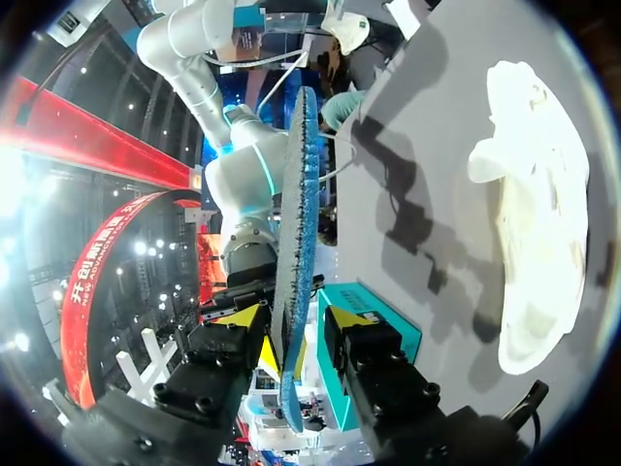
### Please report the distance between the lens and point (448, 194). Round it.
27 cm

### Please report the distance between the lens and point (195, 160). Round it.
591 cm

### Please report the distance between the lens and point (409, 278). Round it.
38 cm

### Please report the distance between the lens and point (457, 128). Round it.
22 cm

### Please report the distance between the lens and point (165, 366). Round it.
364 cm

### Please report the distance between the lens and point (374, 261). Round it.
56 cm

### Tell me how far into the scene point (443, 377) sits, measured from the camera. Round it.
23 cm

